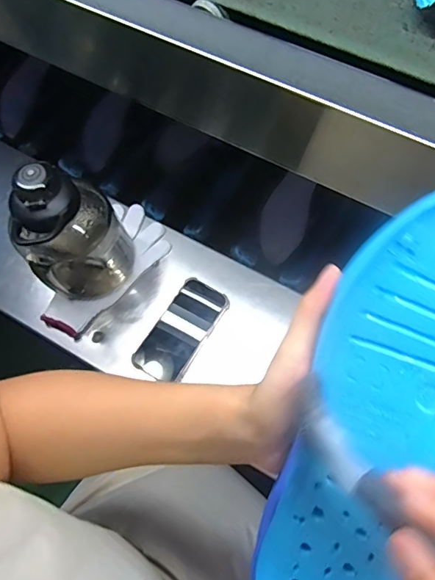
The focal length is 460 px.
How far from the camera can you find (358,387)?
24.8 centimetres

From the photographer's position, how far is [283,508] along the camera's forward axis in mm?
263

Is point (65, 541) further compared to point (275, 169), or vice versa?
point (275, 169)

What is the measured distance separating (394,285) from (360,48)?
0.660ft

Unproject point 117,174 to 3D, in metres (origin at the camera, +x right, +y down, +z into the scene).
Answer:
(-0.174, -0.209, 0.818)

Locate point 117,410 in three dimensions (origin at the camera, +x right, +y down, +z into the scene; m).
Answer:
(-0.061, 0.074, 0.309)

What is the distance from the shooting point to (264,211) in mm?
741

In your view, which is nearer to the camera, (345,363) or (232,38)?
(345,363)

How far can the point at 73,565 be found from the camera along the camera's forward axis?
0.253 meters

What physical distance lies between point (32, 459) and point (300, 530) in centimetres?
17.6

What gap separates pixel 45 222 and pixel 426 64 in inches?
17.01

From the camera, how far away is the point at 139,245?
28.57 inches

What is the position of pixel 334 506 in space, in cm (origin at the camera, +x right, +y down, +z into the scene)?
(6.6, 11.8, 26.1)

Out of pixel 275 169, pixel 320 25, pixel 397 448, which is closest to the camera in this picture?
pixel 397 448

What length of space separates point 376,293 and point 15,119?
83.3cm

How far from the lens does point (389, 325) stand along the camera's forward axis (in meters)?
0.238

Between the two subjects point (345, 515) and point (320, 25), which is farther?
point (320, 25)

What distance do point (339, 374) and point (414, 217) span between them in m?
0.093

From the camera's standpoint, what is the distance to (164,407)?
297 mm

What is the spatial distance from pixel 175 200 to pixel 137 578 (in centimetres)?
60.2

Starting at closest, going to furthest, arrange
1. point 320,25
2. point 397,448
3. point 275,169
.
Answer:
point 397,448, point 320,25, point 275,169

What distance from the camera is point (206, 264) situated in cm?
70.0

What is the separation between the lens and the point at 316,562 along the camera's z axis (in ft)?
0.882
